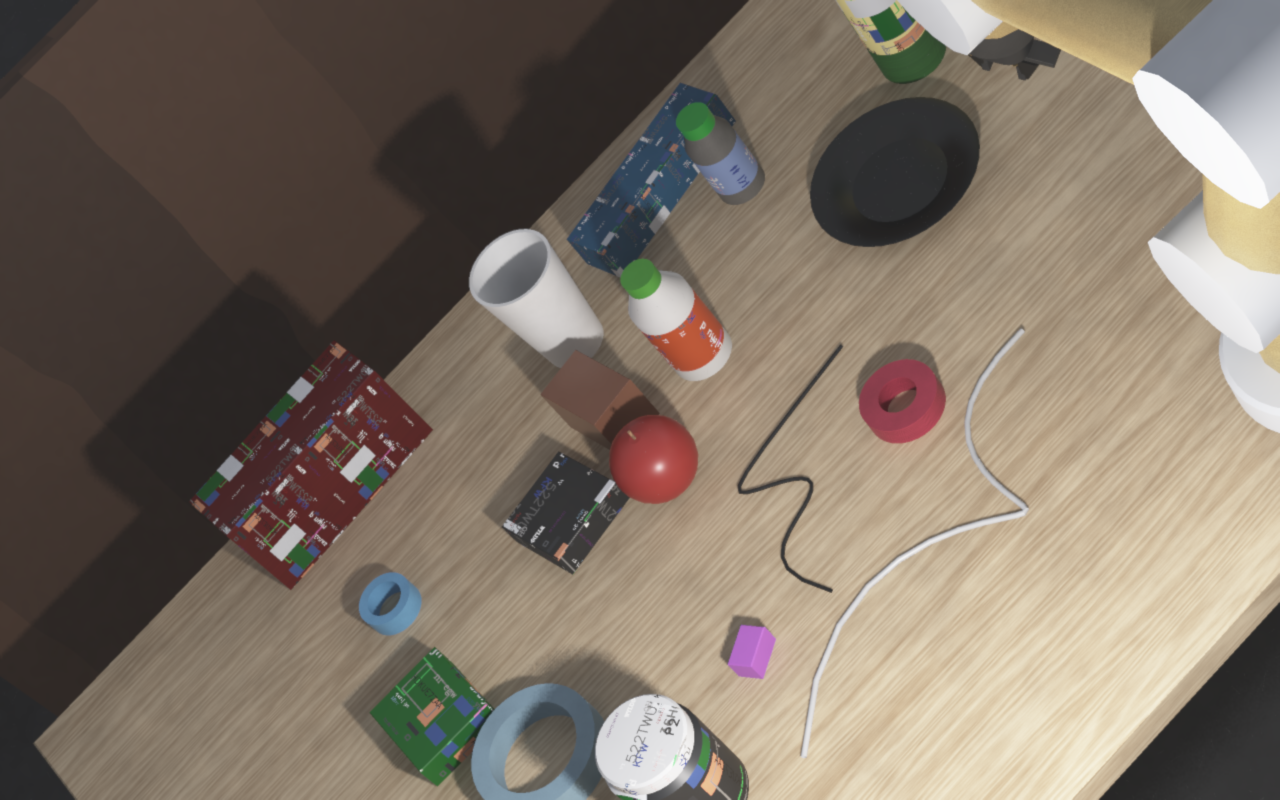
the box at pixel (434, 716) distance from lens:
2.1m
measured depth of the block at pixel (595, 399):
2.1m
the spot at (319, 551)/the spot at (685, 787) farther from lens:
the spot at (319, 551)
